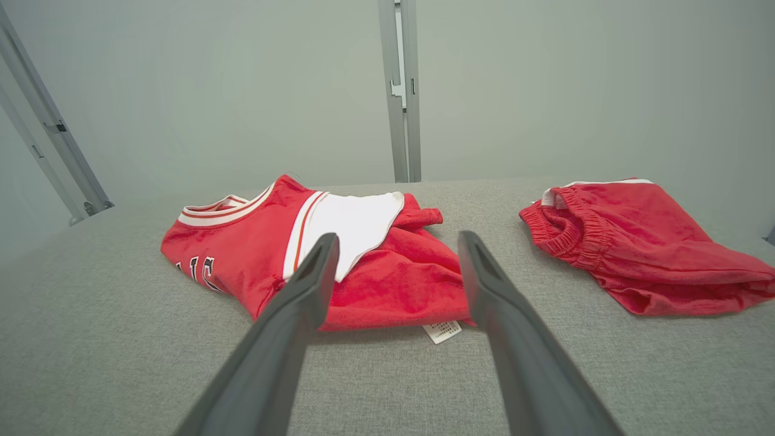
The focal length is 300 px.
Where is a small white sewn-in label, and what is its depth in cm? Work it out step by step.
Position in the image: (439, 330)
Edges: (429, 335), (456, 321)
Size in the image = √((456 - 429)² + (335 - 321)²) = 30 px
True size ≈ 2.5 cm
Depth = focal length × true size / size in the image = 300 × 2.5 / 30 = 25.0 cm
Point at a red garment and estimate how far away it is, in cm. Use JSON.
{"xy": [614, 227], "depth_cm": 26.7}
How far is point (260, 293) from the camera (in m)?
0.245
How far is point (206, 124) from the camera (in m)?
0.812
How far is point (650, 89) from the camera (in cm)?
66.2
